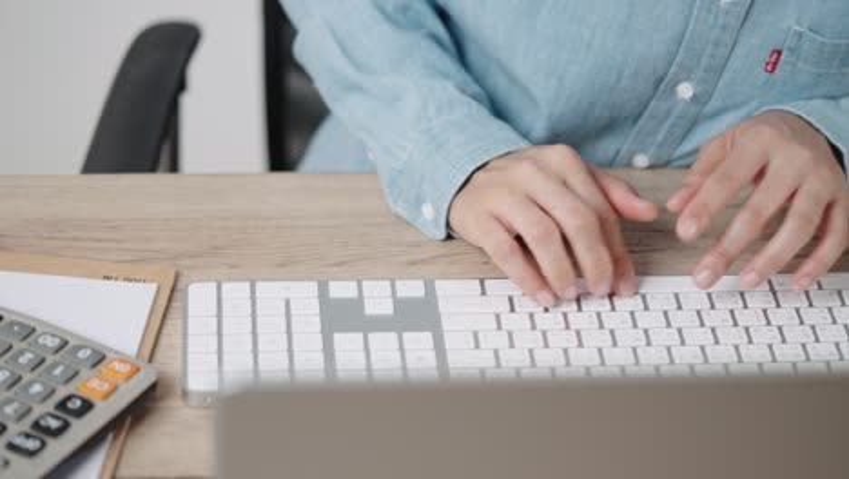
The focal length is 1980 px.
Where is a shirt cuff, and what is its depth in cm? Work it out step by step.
Pixel: (445, 167)
Edges: (396, 213), (496, 118)
Apparent size = sqrt((496 - 396)^2 + (213 - 118)^2) = 138 px
Actual size ≈ 9.7 cm
Depth = focal length * actual size / apparent size = 1980 * 9.7 / 138 = 139.2 cm
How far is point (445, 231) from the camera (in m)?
1.37
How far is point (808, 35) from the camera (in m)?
1.48
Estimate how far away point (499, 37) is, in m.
1.50
